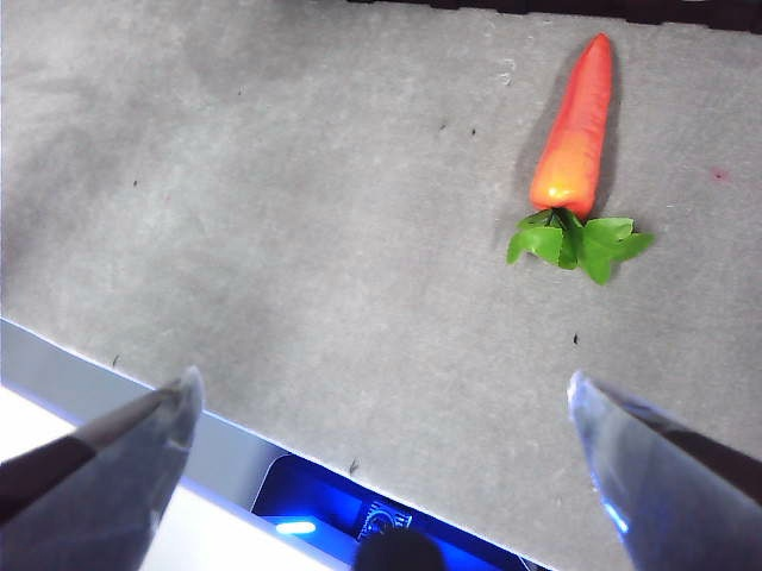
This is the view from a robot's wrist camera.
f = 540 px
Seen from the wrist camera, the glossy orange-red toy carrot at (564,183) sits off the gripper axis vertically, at one centimetre up.
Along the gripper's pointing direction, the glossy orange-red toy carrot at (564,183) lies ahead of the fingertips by twenty-one centimetres.
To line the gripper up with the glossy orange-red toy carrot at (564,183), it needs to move eleven centimetres right.
